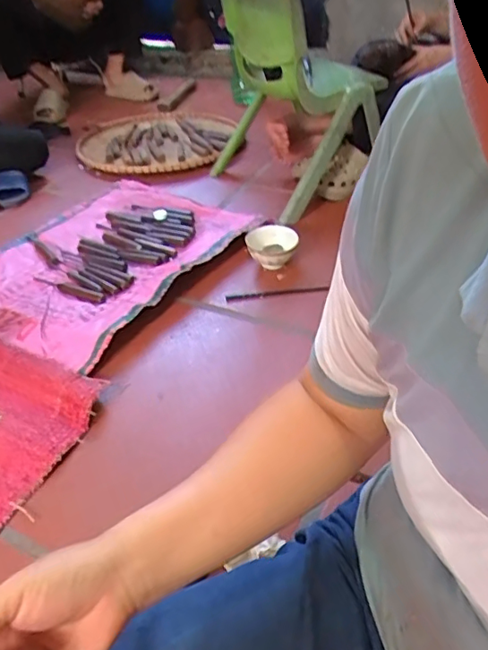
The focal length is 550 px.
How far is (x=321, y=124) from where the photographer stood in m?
1.187

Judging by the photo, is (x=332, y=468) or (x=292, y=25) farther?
(x=292, y=25)

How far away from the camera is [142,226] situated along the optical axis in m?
1.247

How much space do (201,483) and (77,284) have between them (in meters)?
0.771

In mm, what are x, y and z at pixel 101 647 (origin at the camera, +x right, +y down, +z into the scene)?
(-84, 190, 328)

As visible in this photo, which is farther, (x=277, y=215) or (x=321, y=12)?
(x=321, y=12)

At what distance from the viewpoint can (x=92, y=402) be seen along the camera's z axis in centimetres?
82.1

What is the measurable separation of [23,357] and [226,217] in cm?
55.8

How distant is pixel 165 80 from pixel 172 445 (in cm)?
160.2

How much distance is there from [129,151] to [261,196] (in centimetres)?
45.2

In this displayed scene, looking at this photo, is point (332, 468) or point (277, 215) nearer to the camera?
point (332, 468)

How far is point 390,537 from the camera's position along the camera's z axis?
0.405 m

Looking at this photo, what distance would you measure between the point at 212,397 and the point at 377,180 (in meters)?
0.639

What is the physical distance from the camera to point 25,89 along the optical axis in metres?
1.927

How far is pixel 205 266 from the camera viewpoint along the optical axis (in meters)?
1.072

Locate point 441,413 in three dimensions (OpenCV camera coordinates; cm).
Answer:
(9.5, 4.2, 26.5)

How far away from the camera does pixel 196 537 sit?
36.1cm

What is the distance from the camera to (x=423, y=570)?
0.362 m

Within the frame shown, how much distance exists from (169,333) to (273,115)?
68.3 centimetres

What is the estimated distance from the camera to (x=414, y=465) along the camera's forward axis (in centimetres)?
28.9

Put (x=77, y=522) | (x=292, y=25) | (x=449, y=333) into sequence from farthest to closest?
(x=292, y=25)
(x=77, y=522)
(x=449, y=333)

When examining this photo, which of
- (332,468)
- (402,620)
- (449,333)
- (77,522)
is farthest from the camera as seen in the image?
(77,522)

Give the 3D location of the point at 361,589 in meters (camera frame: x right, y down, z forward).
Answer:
(0.087, 0.196, 0.411)
